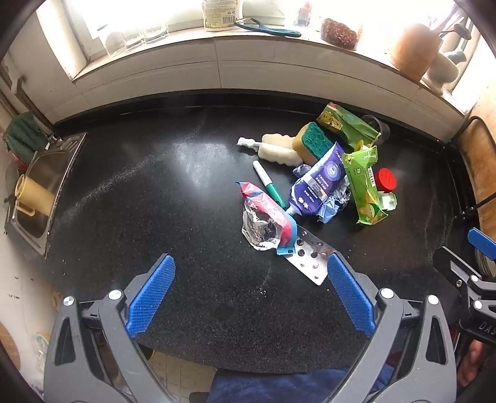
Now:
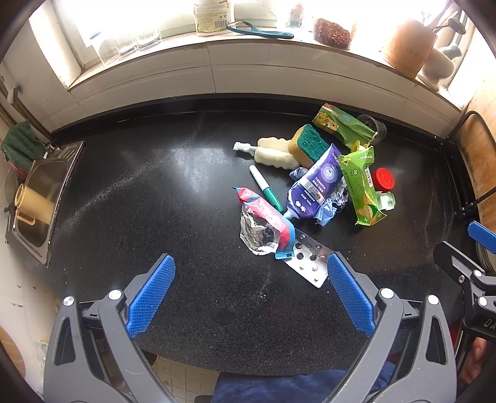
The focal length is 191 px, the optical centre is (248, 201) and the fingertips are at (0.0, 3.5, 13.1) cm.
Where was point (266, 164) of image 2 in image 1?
[270, 160]
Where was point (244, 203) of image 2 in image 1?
[247, 197]
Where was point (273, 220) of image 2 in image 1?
[275, 216]
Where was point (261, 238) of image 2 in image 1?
[263, 233]
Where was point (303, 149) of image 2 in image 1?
[307, 146]
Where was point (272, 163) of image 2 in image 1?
[276, 160]
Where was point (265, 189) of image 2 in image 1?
[268, 185]
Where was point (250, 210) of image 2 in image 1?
[253, 204]
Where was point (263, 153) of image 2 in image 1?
[267, 149]
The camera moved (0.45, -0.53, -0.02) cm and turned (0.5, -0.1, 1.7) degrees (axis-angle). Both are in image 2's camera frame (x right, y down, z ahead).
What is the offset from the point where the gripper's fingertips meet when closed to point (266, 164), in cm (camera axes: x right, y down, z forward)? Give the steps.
Same point in image 1: (270, 160)
Lens distortion: small
Corrected for the turn = (270, 160) rotated by (-0.5, 0.1, -1.7) degrees = (269, 161)
Parallax in x = 269 - 266 = 3 px, too small to triangulate
Depth by eye: about 33.0 cm
Right of the camera = (x - centre x) * depth / focal length = (266 - 248) * 33.0 / 191 = 3.1 cm
Down from the camera = (y - centre y) * depth / focal length = (164 - 201) * 33.0 / 191 = -6.4 cm
From the fingertips = (right, down, depth) - fingertips = (3.1, -6.4, 33.0) - (0.0, 3.5, 13.1) = (3.1, -9.9, 19.9) cm
Between the fingers? no
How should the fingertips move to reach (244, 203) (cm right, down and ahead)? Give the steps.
Same point in image 1: (247, 197)
Lens distortion: small
Corrected for the turn = (247, 197) rotated by (-0.5, 0.1, -1.7) degrees = (247, 199)
Parallax in y = 199 - 203 = -4 px, too small to triangulate
Depth by eye: about 27.3 cm
Right of the camera = (x - centre x) * depth / focal length = (244 - 248) * 27.3 / 191 = -0.6 cm
Down from the camera = (y - centre y) * depth / focal length = (203 - 201) * 27.3 / 191 = 0.3 cm
From the fingertips = (right, down, depth) - fingertips = (-0.6, 0.3, 27.3) - (0.0, 3.5, 13.1) = (-0.6, -3.2, 14.2) cm
Between the fingers? no
